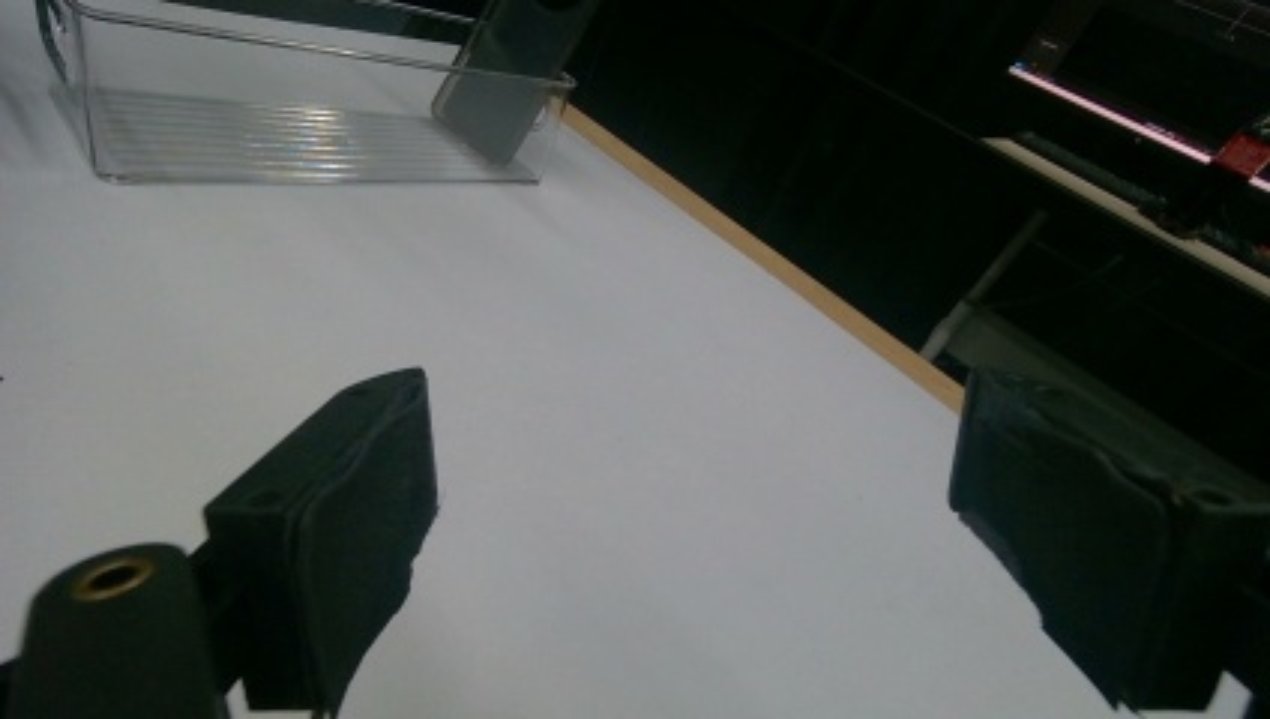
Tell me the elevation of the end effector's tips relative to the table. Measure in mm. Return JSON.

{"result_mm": 120}

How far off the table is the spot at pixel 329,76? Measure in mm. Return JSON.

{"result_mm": 58}

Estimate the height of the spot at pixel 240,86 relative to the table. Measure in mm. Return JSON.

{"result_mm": 47}

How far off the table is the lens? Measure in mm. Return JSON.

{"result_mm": 182}

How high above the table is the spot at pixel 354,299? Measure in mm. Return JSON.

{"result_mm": 0}

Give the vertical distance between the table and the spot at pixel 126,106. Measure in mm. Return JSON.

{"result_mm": 32}

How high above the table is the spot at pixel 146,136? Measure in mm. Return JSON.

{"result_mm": 17}

